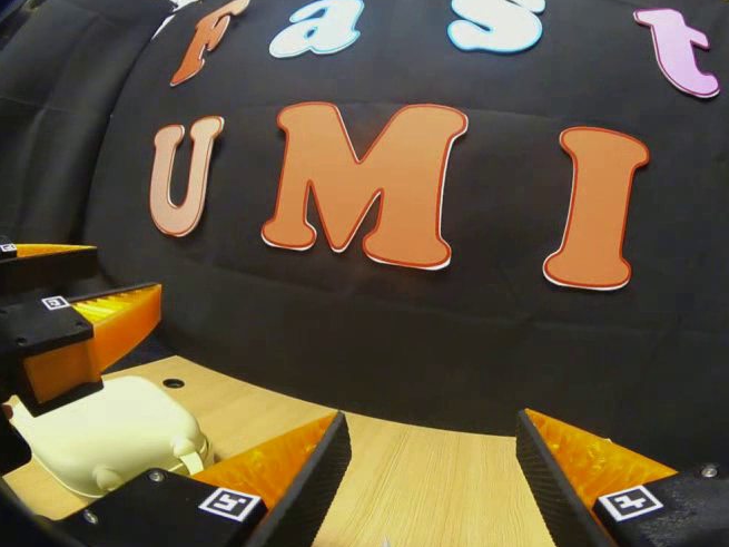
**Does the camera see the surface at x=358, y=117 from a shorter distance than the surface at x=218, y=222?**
yep

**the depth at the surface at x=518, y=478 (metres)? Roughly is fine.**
0.50m

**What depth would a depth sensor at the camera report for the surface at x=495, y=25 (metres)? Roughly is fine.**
0.51m

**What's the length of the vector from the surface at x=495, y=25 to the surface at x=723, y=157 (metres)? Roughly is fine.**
0.54m

